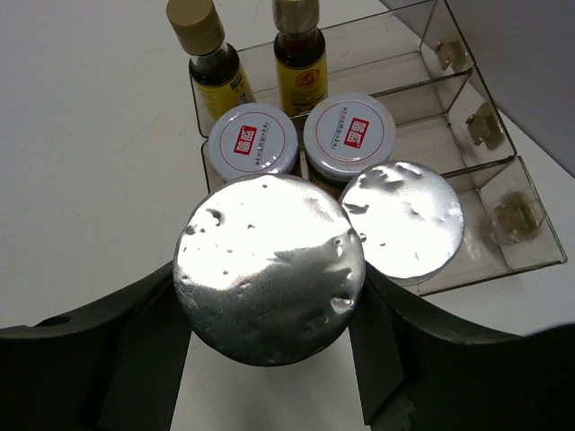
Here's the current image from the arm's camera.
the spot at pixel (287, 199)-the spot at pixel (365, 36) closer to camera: spot at pixel (287, 199)
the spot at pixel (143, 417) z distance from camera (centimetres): 9.1
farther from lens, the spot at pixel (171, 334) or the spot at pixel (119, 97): spot at pixel (119, 97)
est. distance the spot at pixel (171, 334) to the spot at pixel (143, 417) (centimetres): 2.5
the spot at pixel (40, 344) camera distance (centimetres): 5.3
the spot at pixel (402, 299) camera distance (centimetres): 9.4
